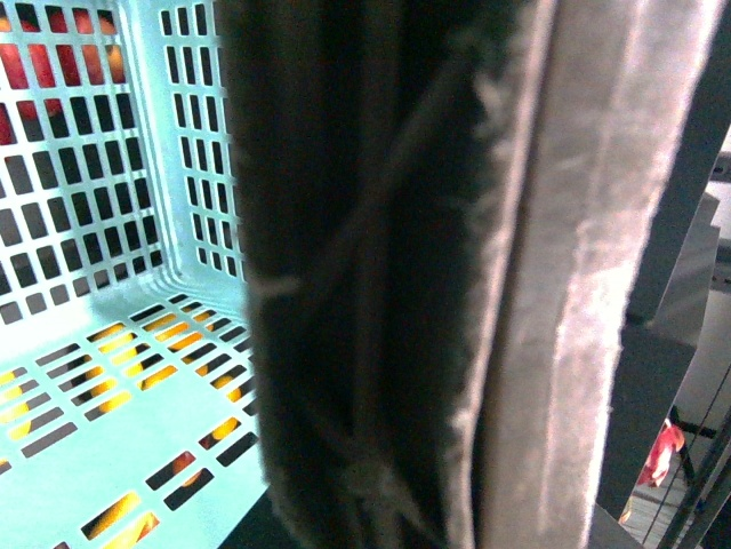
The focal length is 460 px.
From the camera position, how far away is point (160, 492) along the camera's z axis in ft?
0.692

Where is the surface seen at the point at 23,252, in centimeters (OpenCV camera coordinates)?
(-21.1, -1.8, 27.9)

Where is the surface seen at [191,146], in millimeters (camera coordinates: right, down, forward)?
(-120, -92, 313)

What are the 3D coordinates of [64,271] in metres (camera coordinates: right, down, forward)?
(-0.199, -0.006, 0.299)

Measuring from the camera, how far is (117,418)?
25.0cm

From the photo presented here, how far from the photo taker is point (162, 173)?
32.8cm

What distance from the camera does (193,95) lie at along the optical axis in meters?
0.300

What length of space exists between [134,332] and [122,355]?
0.078 feet

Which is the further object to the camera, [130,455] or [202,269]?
[202,269]

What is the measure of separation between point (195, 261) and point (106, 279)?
63 millimetres

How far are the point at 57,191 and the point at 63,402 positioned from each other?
129 mm

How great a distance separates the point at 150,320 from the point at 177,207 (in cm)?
8.6

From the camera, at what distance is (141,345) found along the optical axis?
0.997 feet

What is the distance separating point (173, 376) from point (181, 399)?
23mm

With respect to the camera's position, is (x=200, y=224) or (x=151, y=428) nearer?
(x=151, y=428)

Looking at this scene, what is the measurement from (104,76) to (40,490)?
0.239 meters

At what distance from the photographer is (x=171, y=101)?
30.8 cm

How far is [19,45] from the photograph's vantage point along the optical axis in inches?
9.82

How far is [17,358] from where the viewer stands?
28.3cm

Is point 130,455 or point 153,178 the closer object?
point 130,455

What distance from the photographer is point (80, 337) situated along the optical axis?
30.8cm
